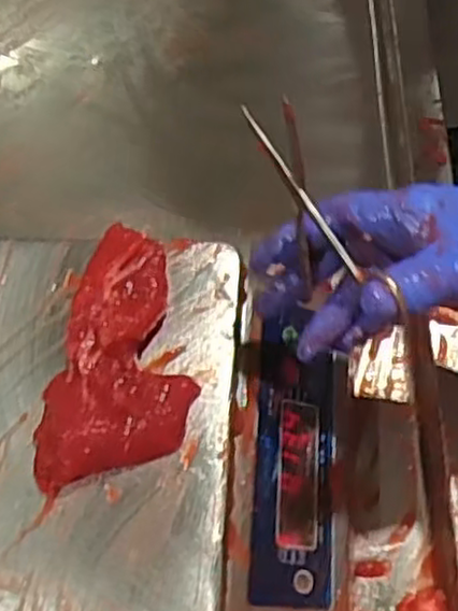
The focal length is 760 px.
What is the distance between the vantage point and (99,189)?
63.6cm

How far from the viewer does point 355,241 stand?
40.8 centimetres

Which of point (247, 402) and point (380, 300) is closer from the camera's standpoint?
point (380, 300)

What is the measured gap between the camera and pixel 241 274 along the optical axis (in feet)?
1.547

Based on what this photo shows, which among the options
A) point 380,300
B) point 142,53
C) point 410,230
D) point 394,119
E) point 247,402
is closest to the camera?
point 380,300

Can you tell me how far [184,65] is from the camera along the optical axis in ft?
2.244

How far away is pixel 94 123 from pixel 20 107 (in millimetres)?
68

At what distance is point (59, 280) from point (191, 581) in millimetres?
193

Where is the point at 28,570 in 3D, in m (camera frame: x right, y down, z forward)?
(-0.103, 0.136, 0.413)

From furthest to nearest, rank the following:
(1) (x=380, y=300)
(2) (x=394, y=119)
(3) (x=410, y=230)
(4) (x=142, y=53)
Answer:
(4) (x=142, y=53)
(2) (x=394, y=119)
(3) (x=410, y=230)
(1) (x=380, y=300)

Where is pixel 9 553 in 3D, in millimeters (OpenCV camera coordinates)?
(-114, 128, 418)

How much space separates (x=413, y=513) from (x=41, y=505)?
244 mm

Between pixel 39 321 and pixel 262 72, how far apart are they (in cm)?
34.0

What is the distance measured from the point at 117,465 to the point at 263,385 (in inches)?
4.12

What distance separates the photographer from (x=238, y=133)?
0.643 m

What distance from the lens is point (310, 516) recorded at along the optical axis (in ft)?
1.559

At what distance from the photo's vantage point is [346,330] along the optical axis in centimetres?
43.6

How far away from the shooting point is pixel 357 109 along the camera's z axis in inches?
25.24

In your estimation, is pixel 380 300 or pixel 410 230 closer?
pixel 380 300

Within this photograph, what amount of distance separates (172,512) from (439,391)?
0.774 feet

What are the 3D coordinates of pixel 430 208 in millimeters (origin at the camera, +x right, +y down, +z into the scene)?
(104, -50, 382)

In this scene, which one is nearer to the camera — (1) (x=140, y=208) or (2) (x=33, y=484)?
(2) (x=33, y=484)

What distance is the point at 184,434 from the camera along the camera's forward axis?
429 millimetres
